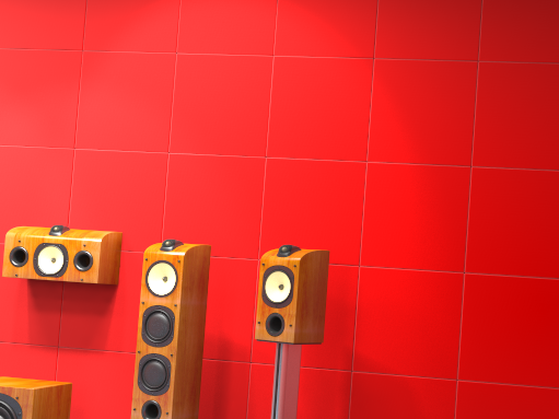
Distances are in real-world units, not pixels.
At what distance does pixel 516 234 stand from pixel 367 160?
2.61 ft

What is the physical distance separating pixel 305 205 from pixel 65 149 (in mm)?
1287

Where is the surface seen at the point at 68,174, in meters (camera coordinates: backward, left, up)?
(-5.04, 1.06, 0.17)

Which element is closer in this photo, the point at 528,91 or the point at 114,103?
the point at 528,91

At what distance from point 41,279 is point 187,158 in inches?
35.8

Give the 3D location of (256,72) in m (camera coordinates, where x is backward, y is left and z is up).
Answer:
(-4.82, 0.11, 0.67)

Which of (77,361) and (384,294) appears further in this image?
(77,361)

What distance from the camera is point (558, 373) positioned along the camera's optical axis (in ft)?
14.1

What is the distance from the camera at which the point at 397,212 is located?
4568 millimetres

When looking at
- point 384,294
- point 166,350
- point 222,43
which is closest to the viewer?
point 166,350

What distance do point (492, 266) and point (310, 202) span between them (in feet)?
3.04

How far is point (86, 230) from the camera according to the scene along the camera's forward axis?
4.88 meters

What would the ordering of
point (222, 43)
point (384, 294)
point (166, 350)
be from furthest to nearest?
1. point (222, 43)
2. point (384, 294)
3. point (166, 350)

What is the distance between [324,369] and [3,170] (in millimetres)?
1949

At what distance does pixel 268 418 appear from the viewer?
182 inches

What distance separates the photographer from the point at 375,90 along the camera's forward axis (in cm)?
466

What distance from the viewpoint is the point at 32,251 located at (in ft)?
15.7

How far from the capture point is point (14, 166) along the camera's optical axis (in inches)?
202

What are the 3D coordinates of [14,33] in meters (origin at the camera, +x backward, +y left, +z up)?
(-5.19, 1.35, 0.90)

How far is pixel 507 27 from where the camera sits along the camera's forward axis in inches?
178

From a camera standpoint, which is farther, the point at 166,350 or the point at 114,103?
the point at 114,103

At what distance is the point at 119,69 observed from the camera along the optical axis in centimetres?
502

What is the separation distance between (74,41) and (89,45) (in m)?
0.08
